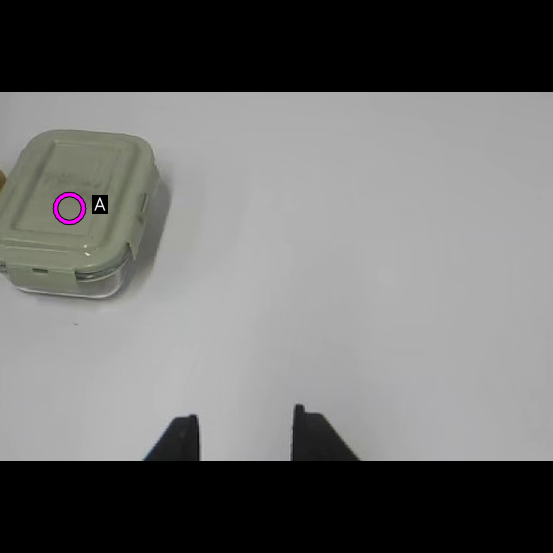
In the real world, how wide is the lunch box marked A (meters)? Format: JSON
{"value_m": 0.104}
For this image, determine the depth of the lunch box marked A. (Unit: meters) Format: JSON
{"value_m": 0.383}
